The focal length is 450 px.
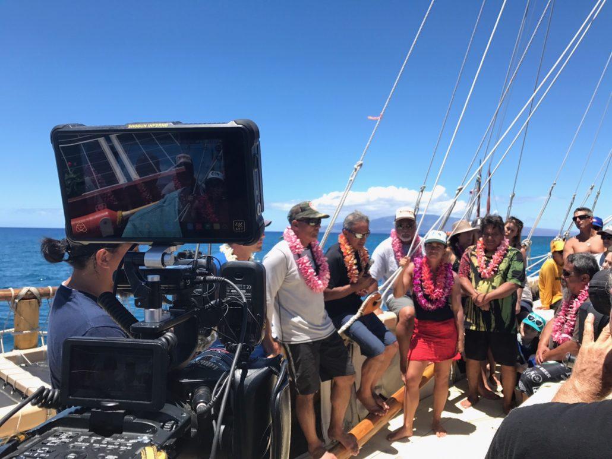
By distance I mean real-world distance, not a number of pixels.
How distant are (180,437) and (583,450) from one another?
34.0 inches

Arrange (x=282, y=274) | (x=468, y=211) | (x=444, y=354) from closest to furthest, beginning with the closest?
(x=282, y=274), (x=444, y=354), (x=468, y=211)

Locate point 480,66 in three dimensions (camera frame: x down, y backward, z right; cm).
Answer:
(-212, -586, 228)

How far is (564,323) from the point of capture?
10.4 ft

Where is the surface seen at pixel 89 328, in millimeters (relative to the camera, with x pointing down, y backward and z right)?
(314, -1429, -689)

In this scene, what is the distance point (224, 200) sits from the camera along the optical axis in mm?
1273

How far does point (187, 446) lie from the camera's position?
1145mm

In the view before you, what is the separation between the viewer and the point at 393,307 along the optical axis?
3.99 meters

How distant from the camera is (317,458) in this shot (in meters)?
2.88

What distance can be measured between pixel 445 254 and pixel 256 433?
2780 mm

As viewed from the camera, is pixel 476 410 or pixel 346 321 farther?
pixel 476 410

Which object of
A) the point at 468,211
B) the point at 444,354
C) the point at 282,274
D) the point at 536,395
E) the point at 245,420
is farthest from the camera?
the point at 468,211

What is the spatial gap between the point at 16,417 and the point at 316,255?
1897 millimetres

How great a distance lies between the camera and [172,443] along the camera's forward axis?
103cm

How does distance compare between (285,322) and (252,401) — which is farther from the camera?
(285,322)

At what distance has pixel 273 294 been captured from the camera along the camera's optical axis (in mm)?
2799

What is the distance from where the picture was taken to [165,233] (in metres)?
1.30

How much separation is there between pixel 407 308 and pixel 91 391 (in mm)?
2958

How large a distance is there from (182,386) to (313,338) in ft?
5.63

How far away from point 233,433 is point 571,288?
281 centimetres

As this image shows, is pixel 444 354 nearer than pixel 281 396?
No

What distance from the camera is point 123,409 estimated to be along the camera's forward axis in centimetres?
108

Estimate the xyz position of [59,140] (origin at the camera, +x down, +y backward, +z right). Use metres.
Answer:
(-0.25, -1.25, -0.69)
